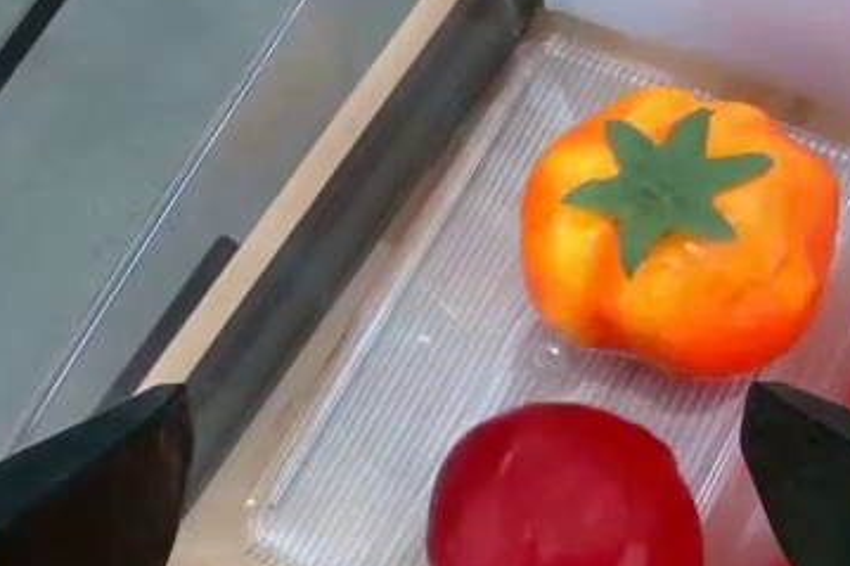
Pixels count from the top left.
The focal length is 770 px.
Q: Determine the axial distance between the fingertips and the red tomato. (in cm)
A: 4.4
Q: What left/right and up/down correction puts the red tomato dead ahead of the jaws (cm)?
A: 2.6 right, then 5.3 down
Q: What is the remaining forward travel for the fingers to reach the orange fruit (cm)?
A: 7.9
Q: Which way, and how far, should the hand shift sideways to be centered on the orange fruit (cm)?
A: 5.5 right
